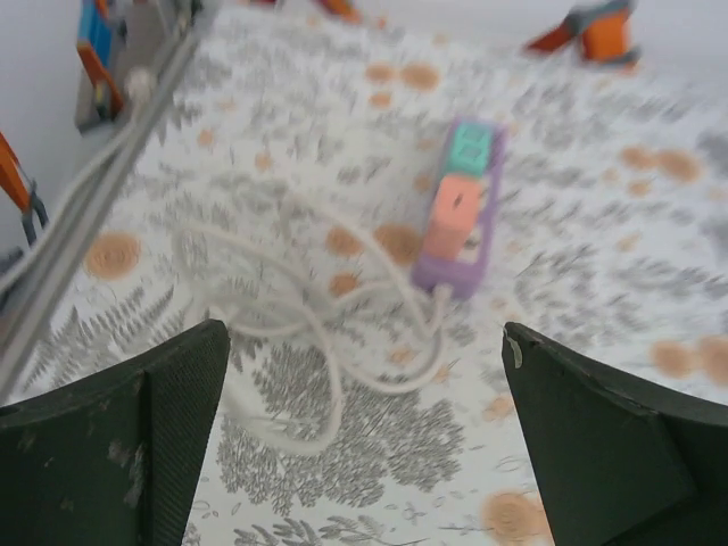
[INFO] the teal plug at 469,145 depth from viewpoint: 0.31 metres.
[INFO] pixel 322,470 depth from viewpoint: 0.28 metres.
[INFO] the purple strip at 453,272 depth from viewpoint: 0.32 metres.
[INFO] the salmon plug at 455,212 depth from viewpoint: 0.29 metres.
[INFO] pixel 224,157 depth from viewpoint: 0.39 metres.
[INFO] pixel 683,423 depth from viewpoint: 0.06 metres.
